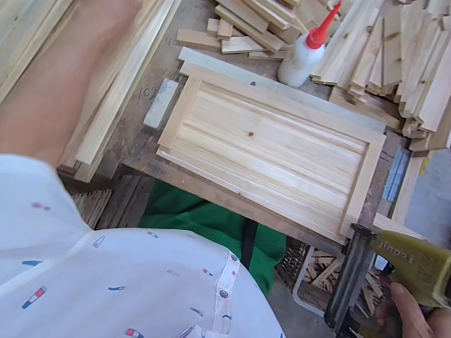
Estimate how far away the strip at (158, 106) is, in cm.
39.5
